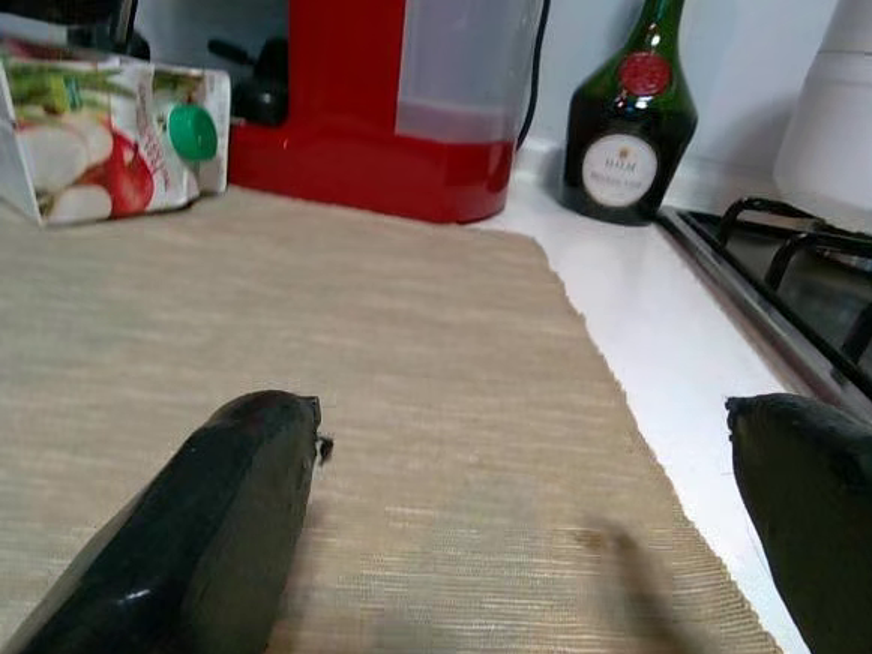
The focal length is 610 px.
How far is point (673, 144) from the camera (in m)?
0.463
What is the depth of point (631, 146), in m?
0.459
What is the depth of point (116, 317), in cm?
21.3
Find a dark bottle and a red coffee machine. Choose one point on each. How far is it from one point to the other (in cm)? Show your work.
Dark bottle: at (632, 123), depth ≈ 45.4 cm
Red coffee machine: at (405, 108), depth ≈ 36.1 cm
Difference across the image ≈ 16.2 cm
Depth difference = 45.4 − 36.1 = 9.3 cm
Total distance = √(difference across the image² + depth difference²) = √(16.2² + 9.3²) = 18.7 cm
